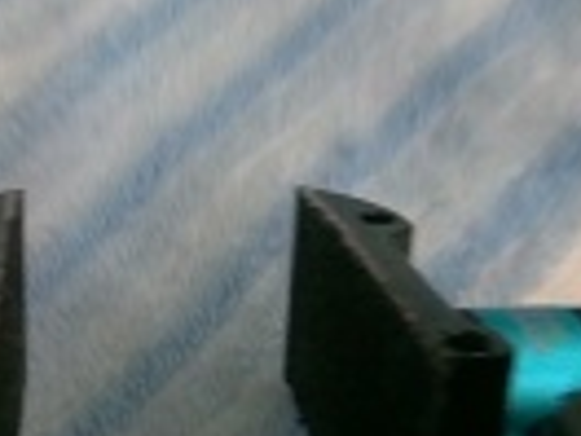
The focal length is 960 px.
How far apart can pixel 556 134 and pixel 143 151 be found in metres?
0.055

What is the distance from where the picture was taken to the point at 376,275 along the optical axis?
8.3cm

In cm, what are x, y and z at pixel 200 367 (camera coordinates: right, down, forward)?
(-1.1, 1.7, 11.0)

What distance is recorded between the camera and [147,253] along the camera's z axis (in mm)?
122

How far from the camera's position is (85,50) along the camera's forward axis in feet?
0.447

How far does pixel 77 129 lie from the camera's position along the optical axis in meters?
0.129

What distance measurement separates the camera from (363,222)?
9.5cm

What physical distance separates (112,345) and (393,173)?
0.044 metres

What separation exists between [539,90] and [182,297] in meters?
0.058

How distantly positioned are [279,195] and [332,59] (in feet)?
0.076

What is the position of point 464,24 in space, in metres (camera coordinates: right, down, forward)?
(0.023, -0.027, 0.146)

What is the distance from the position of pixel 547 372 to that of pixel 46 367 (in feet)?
0.171

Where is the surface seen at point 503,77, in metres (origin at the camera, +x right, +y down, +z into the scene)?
(0.028, -0.019, 0.142)

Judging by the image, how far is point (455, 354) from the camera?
0.073 m

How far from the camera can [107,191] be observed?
0.125 m

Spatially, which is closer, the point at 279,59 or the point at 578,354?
the point at 578,354

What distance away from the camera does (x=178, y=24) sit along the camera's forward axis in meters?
0.140

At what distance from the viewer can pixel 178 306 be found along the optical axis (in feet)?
0.391

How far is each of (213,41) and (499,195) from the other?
4.4 centimetres
